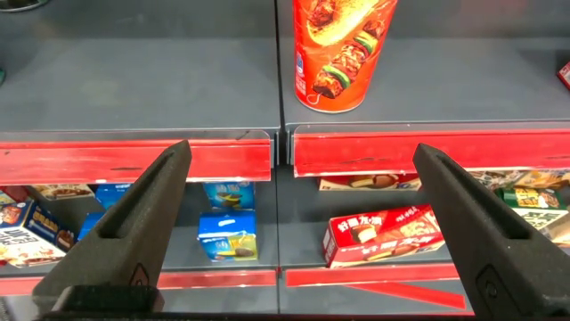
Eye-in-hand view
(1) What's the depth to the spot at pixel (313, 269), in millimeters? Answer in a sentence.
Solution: The distance between the lens and the spot at pixel (313, 269) is 523 mm.
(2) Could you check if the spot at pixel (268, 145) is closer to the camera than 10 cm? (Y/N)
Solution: N
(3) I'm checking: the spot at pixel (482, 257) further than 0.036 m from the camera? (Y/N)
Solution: Y
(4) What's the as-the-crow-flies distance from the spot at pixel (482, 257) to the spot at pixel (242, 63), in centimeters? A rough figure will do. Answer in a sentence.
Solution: The distance separating the spot at pixel (482, 257) and the spot at pixel (242, 63) is roughly 26 cm.
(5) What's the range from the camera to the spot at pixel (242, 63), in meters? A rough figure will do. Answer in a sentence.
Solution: Along the camera's viewing axis, the spot at pixel (242, 63) is 0.29 m out.
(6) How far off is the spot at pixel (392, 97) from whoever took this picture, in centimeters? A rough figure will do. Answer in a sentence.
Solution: In this image, the depth of the spot at pixel (392, 97) is roughly 26 cm.
